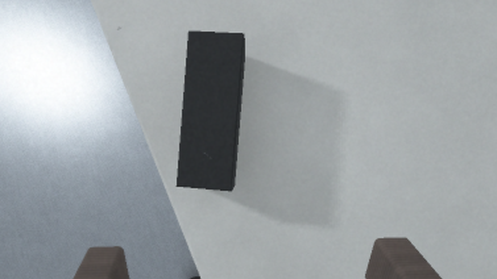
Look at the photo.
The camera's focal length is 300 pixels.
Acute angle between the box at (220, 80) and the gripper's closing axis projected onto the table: 84 deg
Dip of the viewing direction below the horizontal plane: 86 deg
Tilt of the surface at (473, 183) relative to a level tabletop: 0 deg
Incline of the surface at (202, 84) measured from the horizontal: 0 deg
